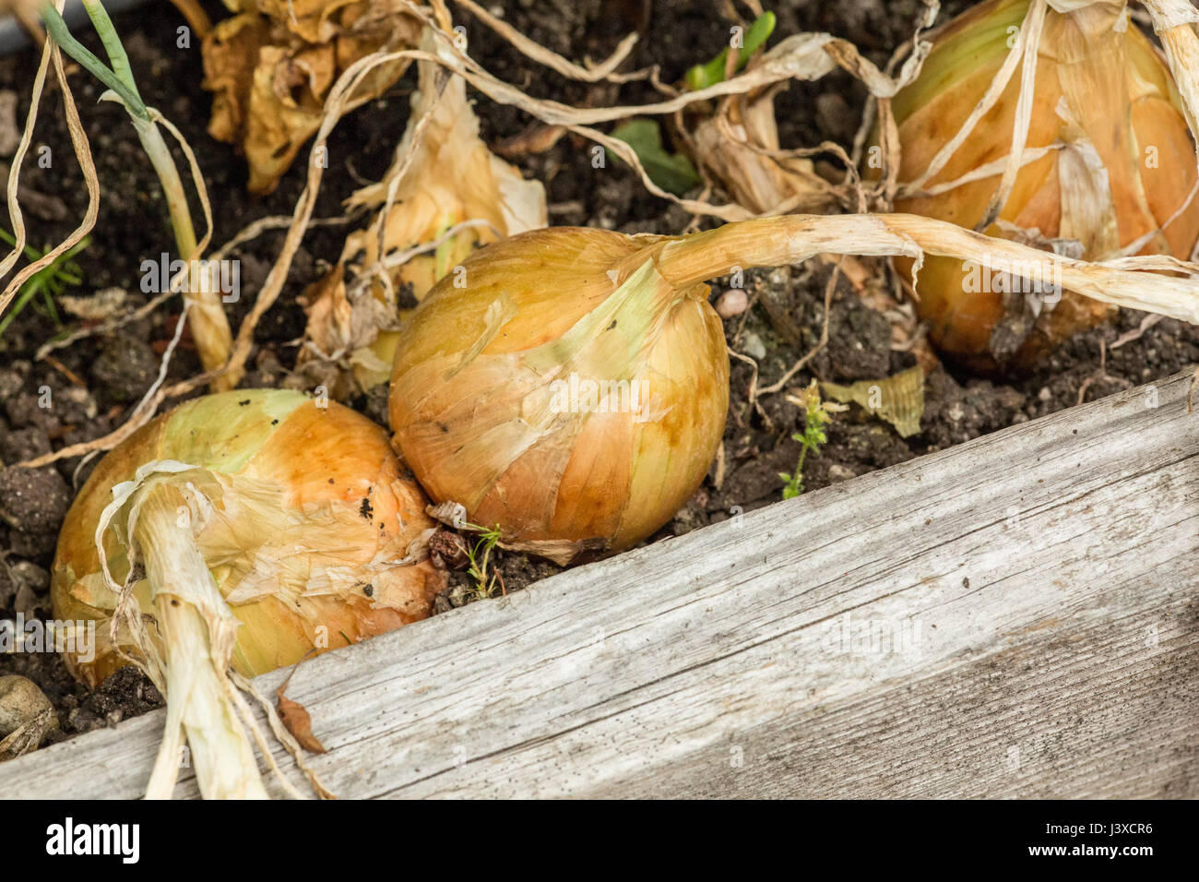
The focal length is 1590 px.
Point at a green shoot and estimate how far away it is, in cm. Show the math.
Pixel: (808, 435)
Opposite edges: (790, 498), (815, 382)
Size in the image = √((815 - 790)² + (498 - 382)²) = 119 px
True size ≈ 2.7 cm
Distance from the camera = focal length · true size / size in the image = 1590 · 2.7 / 119 = 36.1 cm
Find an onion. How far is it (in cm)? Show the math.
Pixel: (238, 559)
Opposite edges: (94, 685), (378, 426)
Size in the image = √((378 - 94)² + (685 - 426)²) = 384 px
True size ≈ 7.8 cm
Distance from the camera = focal length · true size / size in the image = 1590 · 7.8 / 384 = 32.3 cm
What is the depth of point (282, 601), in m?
0.319
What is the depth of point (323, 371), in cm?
37.7
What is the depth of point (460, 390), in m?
0.316
